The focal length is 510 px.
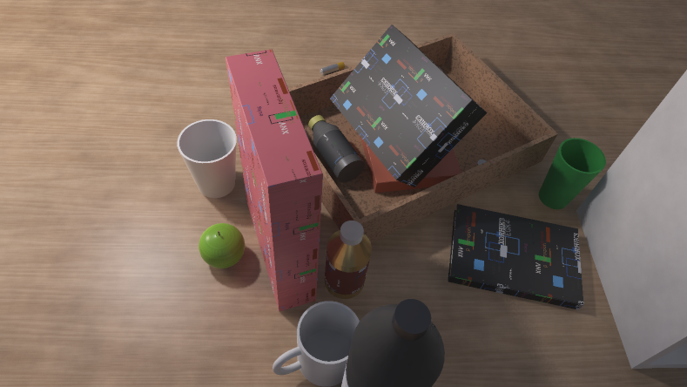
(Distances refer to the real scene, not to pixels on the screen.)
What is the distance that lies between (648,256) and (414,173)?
13.26 inches

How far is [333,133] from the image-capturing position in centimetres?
87.1

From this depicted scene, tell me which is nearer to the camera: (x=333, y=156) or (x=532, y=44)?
(x=333, y=156)

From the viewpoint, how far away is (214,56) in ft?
3.43

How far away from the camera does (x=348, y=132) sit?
0.94 m

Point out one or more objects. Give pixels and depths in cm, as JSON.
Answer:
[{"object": "box", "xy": [406, 107], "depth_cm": 78.4}, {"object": "cup", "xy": [566, 176], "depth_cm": 80.3}, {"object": "bottle", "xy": [335, 150], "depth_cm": 85.4}]

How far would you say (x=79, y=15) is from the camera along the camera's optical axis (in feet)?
3.59

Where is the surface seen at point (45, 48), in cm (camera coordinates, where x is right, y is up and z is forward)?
(-59.7, 29.1, 102.7)

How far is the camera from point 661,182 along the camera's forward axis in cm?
67.0

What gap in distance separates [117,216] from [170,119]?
8.51 inches

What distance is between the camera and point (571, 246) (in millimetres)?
815

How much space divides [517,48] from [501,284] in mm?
597

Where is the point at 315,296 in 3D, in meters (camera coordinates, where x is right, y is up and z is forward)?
(-0.040, -0.149, 0.740)

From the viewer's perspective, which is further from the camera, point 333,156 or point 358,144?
point 358,144

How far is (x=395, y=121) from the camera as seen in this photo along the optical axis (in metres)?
0.79

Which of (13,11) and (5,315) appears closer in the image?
(5,315)

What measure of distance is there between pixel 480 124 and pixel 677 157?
38.4cm

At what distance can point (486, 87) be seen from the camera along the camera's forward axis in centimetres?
98.4
